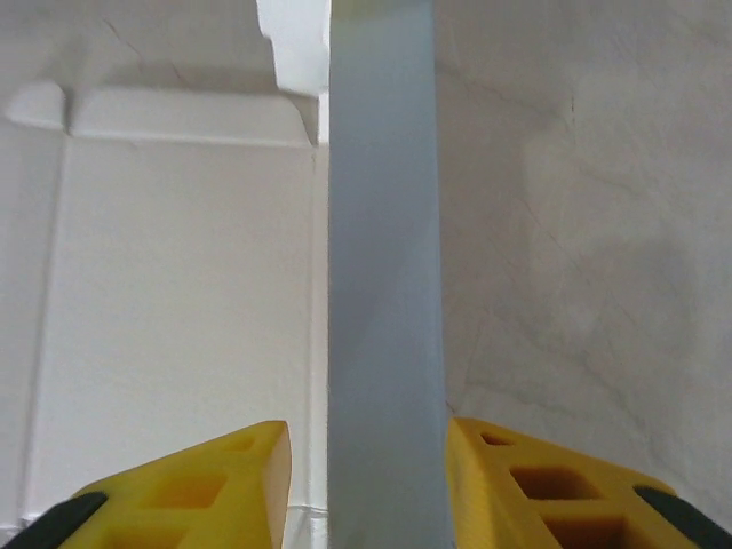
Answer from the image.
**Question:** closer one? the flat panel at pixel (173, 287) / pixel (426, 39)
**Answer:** Pixel (426, 39).

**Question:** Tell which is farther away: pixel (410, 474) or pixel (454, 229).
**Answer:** Pixel (454, 229).

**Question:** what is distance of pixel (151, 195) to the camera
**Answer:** 23.7 cm.

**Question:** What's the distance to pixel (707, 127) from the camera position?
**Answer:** 28.9 cm.

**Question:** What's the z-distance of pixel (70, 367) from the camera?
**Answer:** 21.9 cm.

